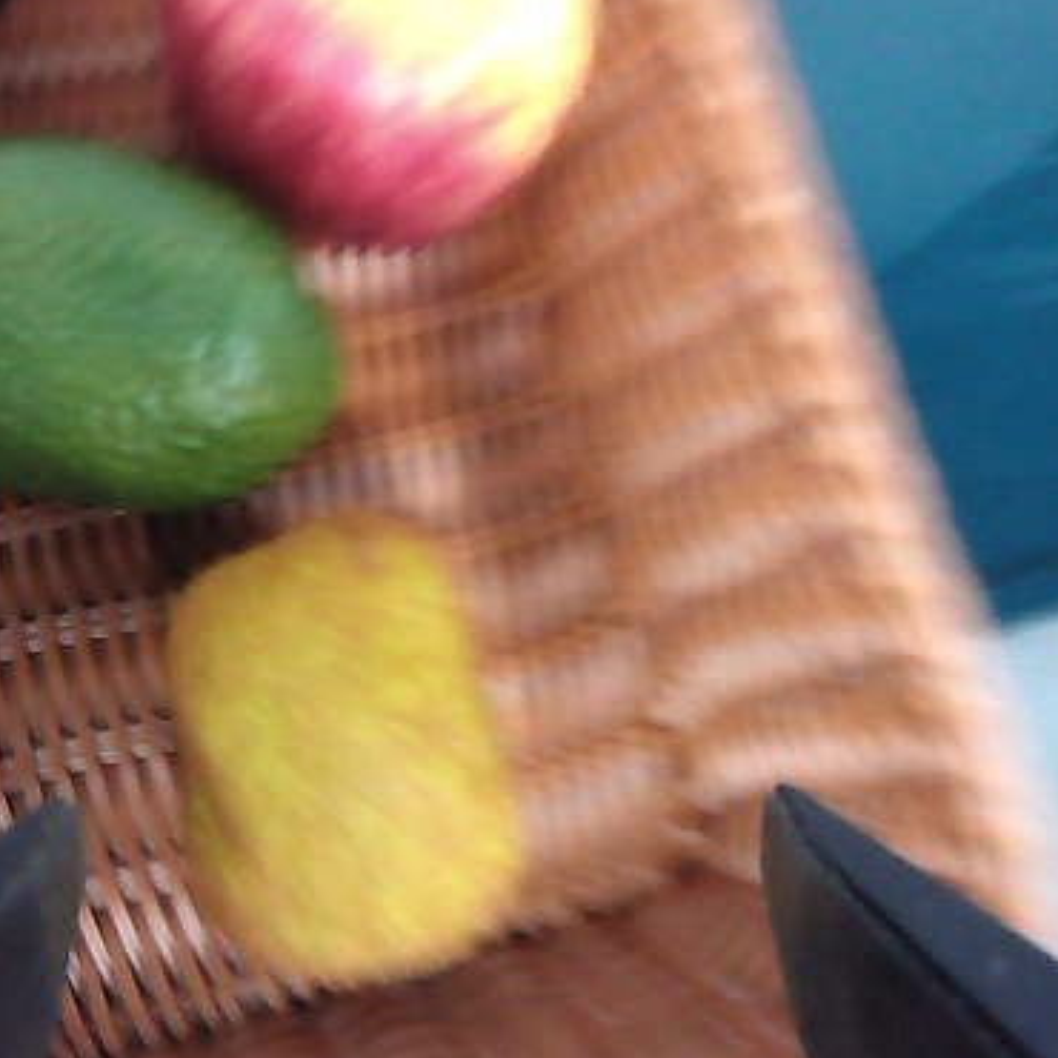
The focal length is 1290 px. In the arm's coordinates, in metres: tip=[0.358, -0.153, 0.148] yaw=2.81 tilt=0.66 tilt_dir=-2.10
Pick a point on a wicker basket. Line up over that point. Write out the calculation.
Wicker basket: pixel (639, 490)
Going straight down, the gripper lands at: (366, 854)
Error right in the picture ~ 0.053 m
Error up in the picture ~ 0.066 m
Picture right, in the arm's axes = (cos(yaw), sin(yaw)) = (cos(2.81), sin(2.81)) = (-0.946, 0.326)
Picture up, in the arm's axes = (-sin(yaw), cos(yaw)) = (-0.326, -0.946)
Move = error right * picture right + error up * picture up = 0.053 * (-0.946, 0.326) + 0.066 * (-0.326, -0.946) = (-0.072, -0.045) m
Target = tip + move = (0.358, -0.153) + (-0.072, -0.045) = (0.286, -0.198) m
Distance to move = sqrt((-0.072)**2 + (-0.045)**2) = 0.085 m
Lined up before moving (within 0.02 m)? 0.085 >= 0.02, so no
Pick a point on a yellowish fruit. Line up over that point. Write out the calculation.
Yellowish fruit: pixel (341, 747)
Going straight down, the gripper lands at: (366, 854)
Error right in the picture ~ -0.004 m
Error up in the picture ~ 0.015 m
Picture right, in the arm's axes = (cos(yaw), sin(yaw)) = (cos(2.81), sin(2.81)) = (-0.946, 0.326)
Picture up, in the arm's axes = (-sin(yaw), cos(yaw)) = (-0.326, -0.946)
Move = error right * picture right + error up * picture up = -0.004 * (-0.946, 0.326) + 0.015 * (-0.326, -0.946) = (-0.001, -0.015) m
Target = tip + move = (0.358, -0.153) + (-0.001, -0.015) = (0.357, -0.168) m
Distance to move = sqrt((-0.001)**2 + (-0.015)**2) = 0.015 m
Lined up before moving (within 0.02 m)? 0.015 < 0.02, so yes
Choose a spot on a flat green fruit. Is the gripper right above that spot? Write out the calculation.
Flat green fruit: pixel (67, 318)
Going straight down, the gripper lands at: (366, 854)
Error right in the picture ~ -0.046 m
Error up in the picture ~ 0.075 m
Picture right, in the arm's axes = (cos(yaw), sin(yaw)) = (cos(2.81), sin(2.81)) = (-0.946, 0.326)
Picture up, in the arm's axes = (-sin(yaw), cos(yaw)) = (-0.326, -0.946)
Move = error right * picture right + error up * picture up = -0.046 * (-0.946, 0.326) + 0.075 * (-0.326, -0.946) = (0.019, -0.086) m
Target = tip + move = (0.358, -0.153) + (0.019, -0.086) = (0.377, -0.239) m
Distance to move = sqrt(0.019**2 + (-0.086)**2) = 0.088 m
Lined up (within 0.02 m)? 0.088 >= 0.02, so no
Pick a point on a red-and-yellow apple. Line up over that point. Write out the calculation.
Red-and-yellow apple: pixel (381, 7)
Going straight down, the gripper lands at: (366, 854)
Error right in the picture ~ -0.002 m
Error up in the picture ~ 0.120 m
Picture right, in the arm's axes = (cos(yaw), sin(yaw)) = (cos(2.81), sin(2.81)) = (-0.946, 0.326)
Picture up, in the arm's axes = (-sin(yaw), cos(yaw)) = (-0.326, -0.946)
Move = error right * picture right + error up * picture up = -0.002 * (-0.946, 0.326) + 0.120 * (-0.326, -0.946) = (-0.037, -0.114) m
Target = tip + move = (0.358, -0.153) + (-0.037, -0.114) = (0.321, -0.267) m
Distance to move = sqrt((-0.037)**2 + (-0.114)**2) = 0.120 m
Lined up before moving (within 0.02 m)? 0.120 >= 0.02, so no
